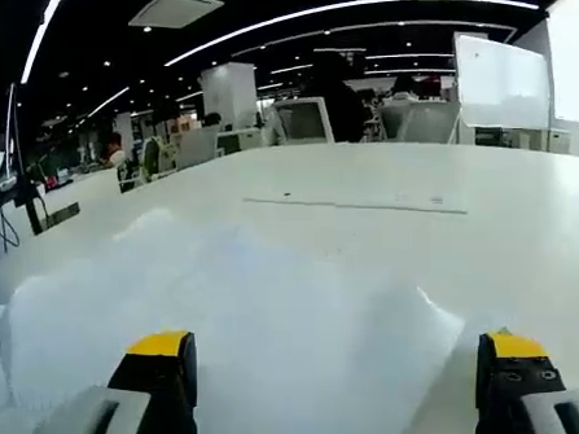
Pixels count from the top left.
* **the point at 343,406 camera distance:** 9.4 cm
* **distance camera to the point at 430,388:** 9.0 cm
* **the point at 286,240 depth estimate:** 25.4 cm
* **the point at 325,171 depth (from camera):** 50.5 cm
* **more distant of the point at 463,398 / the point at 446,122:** the point at 446,122
